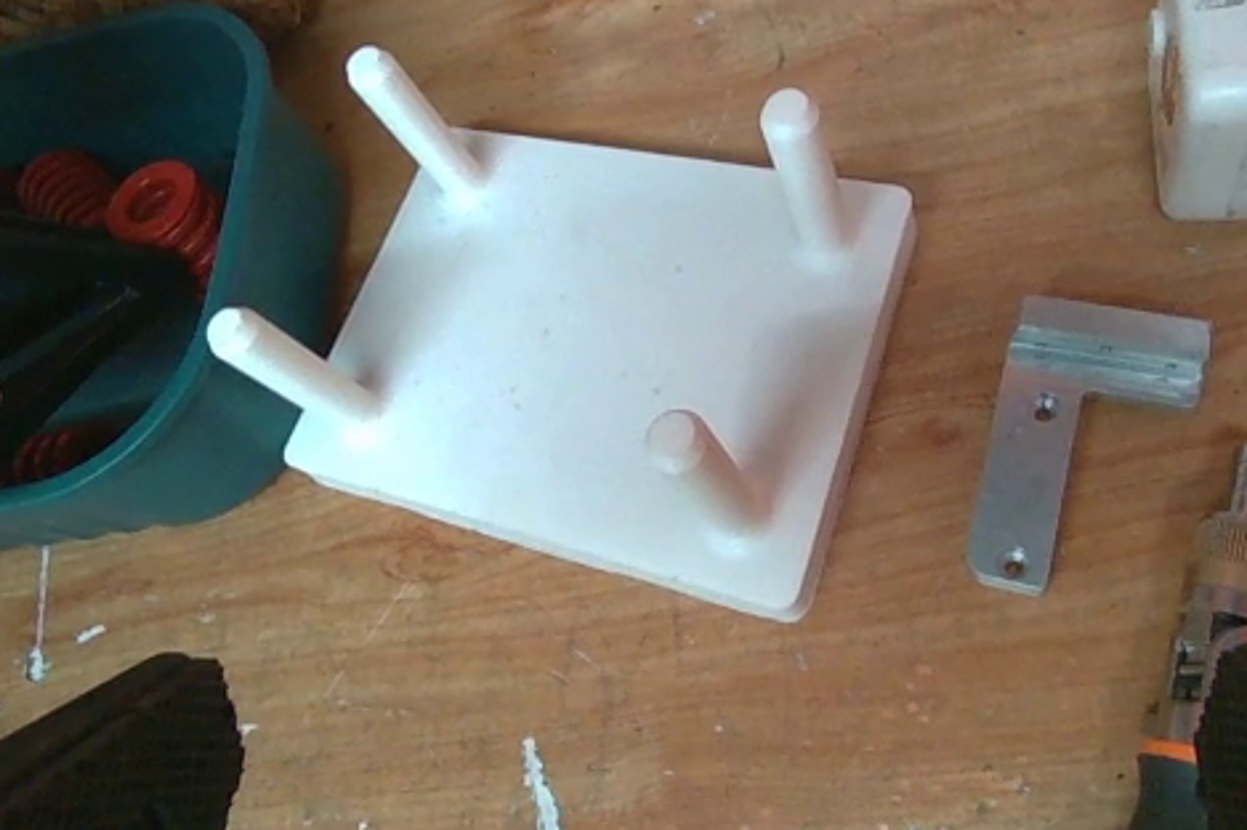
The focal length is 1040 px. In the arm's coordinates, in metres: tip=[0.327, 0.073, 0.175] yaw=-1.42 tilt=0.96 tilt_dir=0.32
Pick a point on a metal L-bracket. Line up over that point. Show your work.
Metal L-bracket: at (1072, 349)
Going straight down, the gripper lands at: (894, 803)
Offset right in the image ≈ 0.054 m
Offset up in the image ≈ 0.101 m
Image right, in the arm's axes = (cos(yaw), sin(yaw)) = (cos(-1.42), sin(-1.42)) = (0.150, -0.989)
Image up, in the arm's axes = (-sin(yaw), cos(yaw)) = (0.989, 0.150)
Move = offset right × image right + offset up × image up = 0.054 × (0.150, -0.989) + 0.101 × (0.989, 0.150) = (0.108, -0.038) m
Goal = tip + move = (0.327, 0.073) + (0.108, -0.038) = (0.435, 0.035) m
Distance to move = √(0.108² + (-0.038)²) = 0.114 m
Lined up before the move (within 0.02 m)? 0.114 ≥ 0.02, so no
